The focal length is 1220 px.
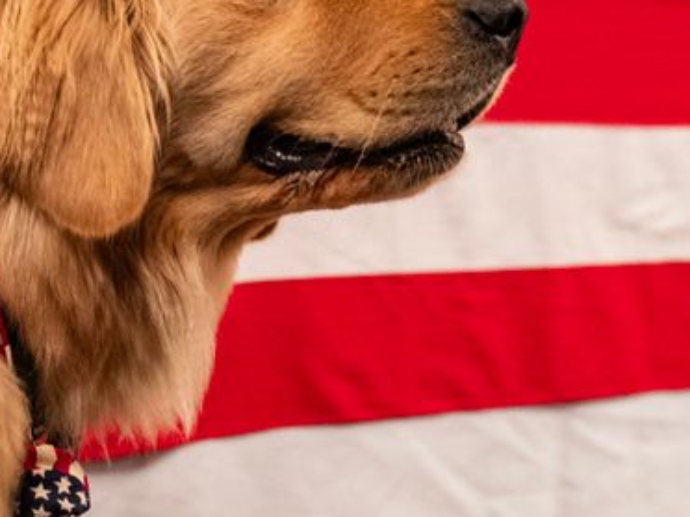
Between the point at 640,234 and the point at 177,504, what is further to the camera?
the point at 640,234

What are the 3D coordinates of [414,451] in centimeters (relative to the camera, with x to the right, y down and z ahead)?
(10, 29, 186)

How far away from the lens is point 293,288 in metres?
1.70

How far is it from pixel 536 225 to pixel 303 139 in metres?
0.93

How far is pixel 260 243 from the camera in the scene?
65.8 inches

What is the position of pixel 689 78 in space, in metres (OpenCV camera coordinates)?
(0.54, -0.28, 2.09)

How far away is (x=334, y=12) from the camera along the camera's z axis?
3.61ft

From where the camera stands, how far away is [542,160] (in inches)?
76.4

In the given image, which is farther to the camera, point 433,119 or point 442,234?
point 442,234

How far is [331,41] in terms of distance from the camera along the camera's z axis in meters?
1.09

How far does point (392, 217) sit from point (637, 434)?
64 cm

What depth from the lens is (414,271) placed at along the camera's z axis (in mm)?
1813

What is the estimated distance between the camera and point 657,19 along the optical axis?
6.64 feet

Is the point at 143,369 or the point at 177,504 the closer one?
the point at 143,369

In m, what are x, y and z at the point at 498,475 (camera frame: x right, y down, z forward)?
(0.24, 0.34, 1.95)

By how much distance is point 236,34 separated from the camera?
1058 millimetres

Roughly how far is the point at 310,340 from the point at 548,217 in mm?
461

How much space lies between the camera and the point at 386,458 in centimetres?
183

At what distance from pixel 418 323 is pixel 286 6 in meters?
0.81

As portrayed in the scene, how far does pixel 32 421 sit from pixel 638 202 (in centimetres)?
132

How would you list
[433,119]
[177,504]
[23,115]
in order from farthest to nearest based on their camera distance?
[177,504]
[433,119]
[23,115]

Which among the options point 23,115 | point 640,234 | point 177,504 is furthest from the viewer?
point 640,234

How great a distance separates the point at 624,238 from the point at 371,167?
3.39 feet
